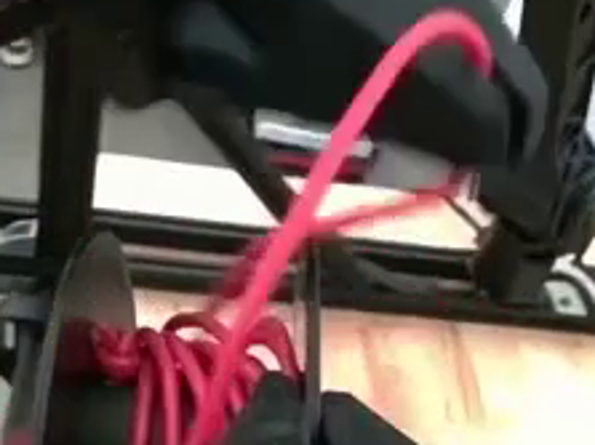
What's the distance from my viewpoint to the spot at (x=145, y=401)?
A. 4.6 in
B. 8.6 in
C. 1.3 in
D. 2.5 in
A
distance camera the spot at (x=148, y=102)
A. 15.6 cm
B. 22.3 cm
A
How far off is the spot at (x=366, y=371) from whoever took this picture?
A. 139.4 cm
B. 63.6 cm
B
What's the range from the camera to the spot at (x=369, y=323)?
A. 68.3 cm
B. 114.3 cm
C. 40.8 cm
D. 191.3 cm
A
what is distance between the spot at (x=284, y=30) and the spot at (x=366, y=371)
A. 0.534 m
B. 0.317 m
A
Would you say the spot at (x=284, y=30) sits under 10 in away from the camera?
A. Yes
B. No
A
